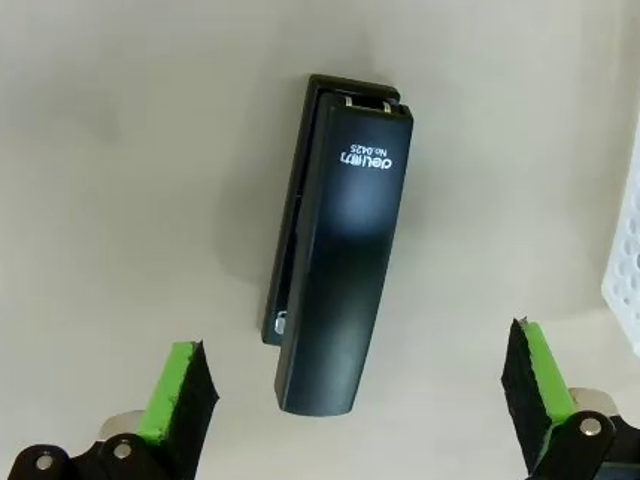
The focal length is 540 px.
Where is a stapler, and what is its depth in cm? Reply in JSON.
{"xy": [340, 269], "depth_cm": 17.4}
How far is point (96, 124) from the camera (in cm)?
18.4
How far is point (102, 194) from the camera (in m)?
0.197
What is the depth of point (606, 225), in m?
0.242
